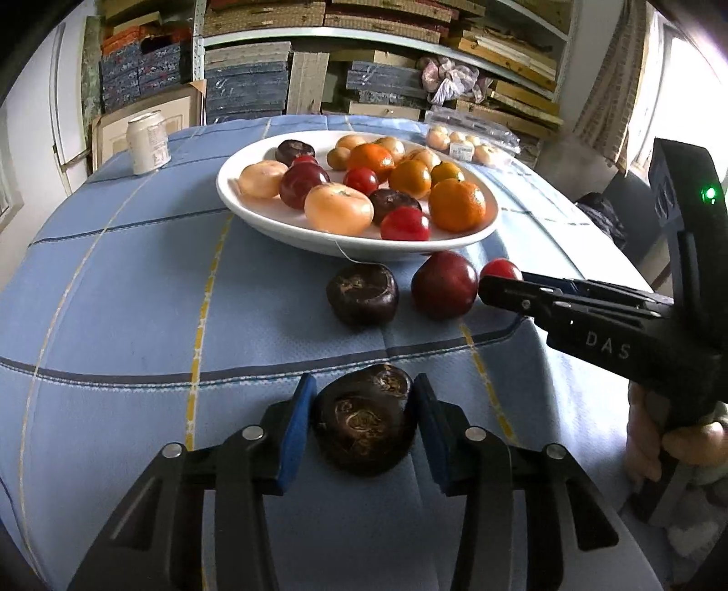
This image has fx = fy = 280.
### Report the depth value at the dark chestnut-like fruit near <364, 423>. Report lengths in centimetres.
about 10.1 cm

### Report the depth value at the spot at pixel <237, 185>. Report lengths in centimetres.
about 20.3 cm

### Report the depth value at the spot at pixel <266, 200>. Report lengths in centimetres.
about 21.3 cm

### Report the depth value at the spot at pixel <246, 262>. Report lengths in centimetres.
about 18.4 cm

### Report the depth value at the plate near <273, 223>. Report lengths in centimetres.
about 15.2 cm

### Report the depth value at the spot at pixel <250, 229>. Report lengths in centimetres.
about 20.9 cm

